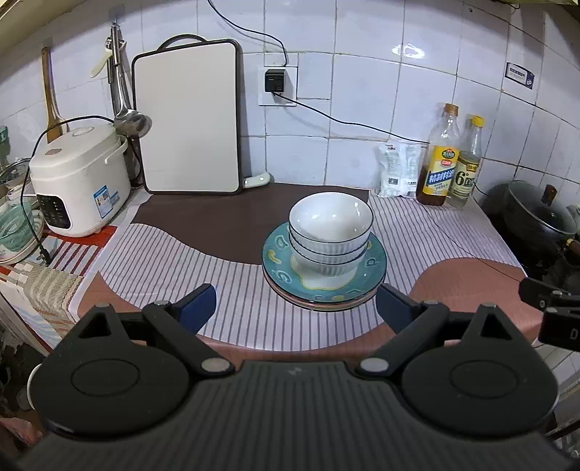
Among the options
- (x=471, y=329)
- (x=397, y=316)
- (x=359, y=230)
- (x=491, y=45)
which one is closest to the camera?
(x=471, y=329)

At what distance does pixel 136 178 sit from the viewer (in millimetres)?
683

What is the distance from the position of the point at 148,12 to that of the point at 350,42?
490mm

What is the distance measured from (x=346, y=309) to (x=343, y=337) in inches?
1.65

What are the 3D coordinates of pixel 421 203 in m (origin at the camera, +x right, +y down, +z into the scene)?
(0.337, -0.055, 0.656)

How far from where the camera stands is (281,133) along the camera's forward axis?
0.637 meters

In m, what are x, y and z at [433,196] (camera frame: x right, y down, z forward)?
(0.364, -0.071, 0.634)

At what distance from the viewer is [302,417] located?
44 millimetres

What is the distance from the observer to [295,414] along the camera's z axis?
1.77 inches

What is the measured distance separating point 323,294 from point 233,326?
0.145m

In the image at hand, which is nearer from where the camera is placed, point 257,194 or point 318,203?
point 318,203

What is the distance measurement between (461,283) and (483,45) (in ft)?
1.896

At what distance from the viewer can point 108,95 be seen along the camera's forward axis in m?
0.553

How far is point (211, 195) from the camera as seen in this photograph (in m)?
0.653

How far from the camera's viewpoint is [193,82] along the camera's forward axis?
0.529 meters

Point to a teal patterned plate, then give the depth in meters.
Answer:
[373, 270], 0.427 meters

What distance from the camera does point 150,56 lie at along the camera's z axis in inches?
19.29

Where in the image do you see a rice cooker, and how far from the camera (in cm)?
(75, 181), 42.6 cm

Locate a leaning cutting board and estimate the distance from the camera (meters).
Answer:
(187, 119), 0.572 meters
